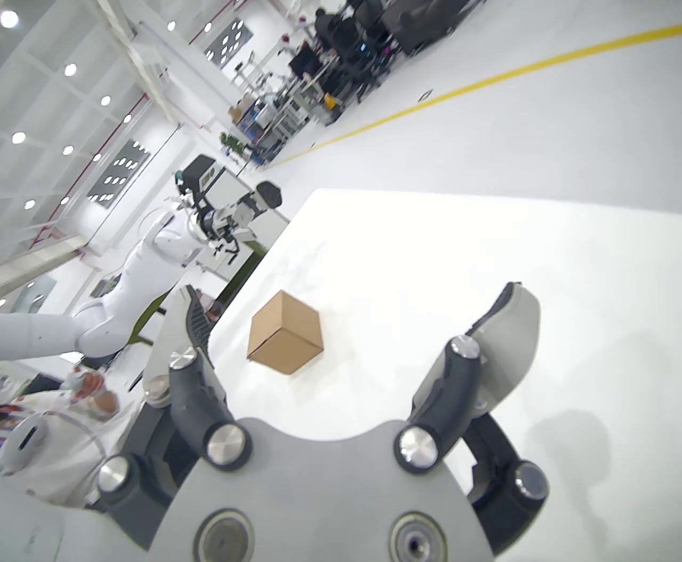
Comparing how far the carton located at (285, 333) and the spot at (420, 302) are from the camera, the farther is the carton located at (285, 333).
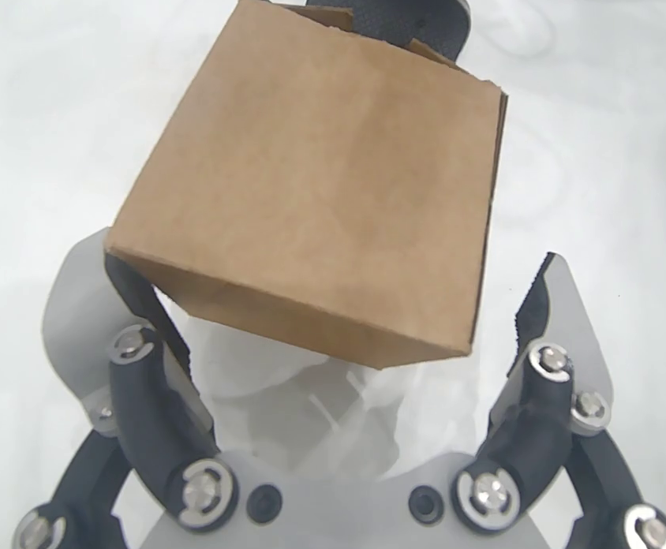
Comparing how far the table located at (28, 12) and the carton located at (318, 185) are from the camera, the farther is the table.
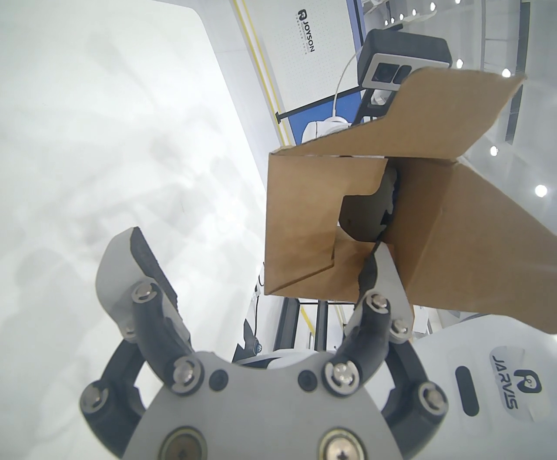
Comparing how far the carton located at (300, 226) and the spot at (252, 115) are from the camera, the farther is the spot at (252, 115).
